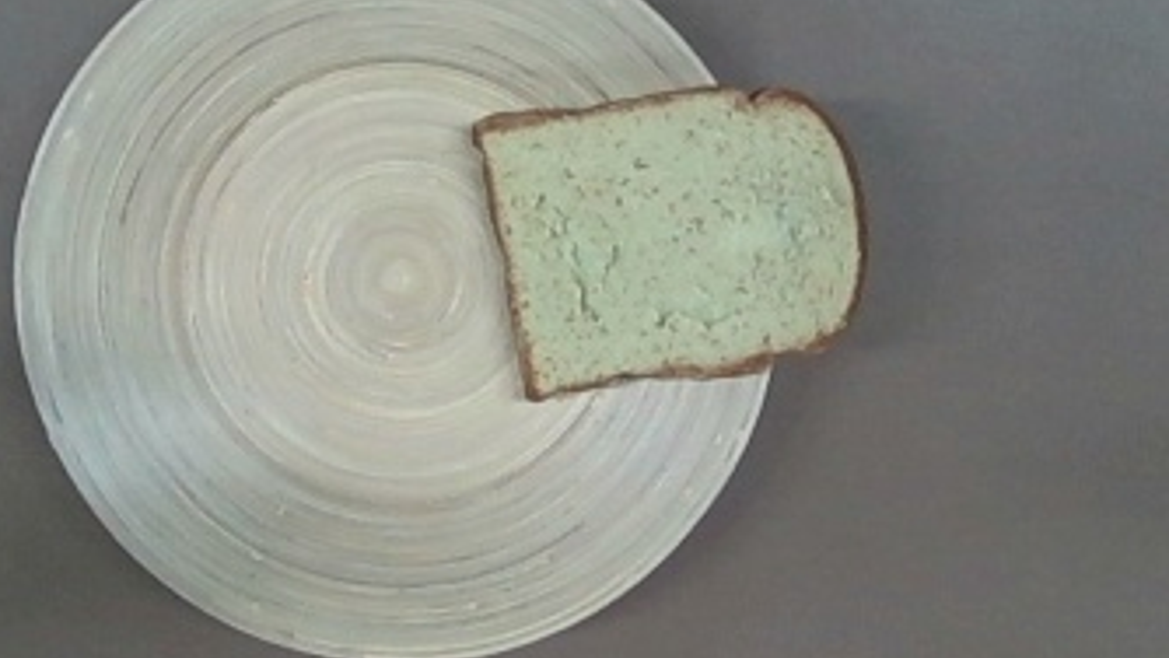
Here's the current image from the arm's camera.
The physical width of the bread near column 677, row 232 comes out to 13.9cm.
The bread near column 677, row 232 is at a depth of 51.8cm.
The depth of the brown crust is 50.0cm.
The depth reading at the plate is 56.4cm.
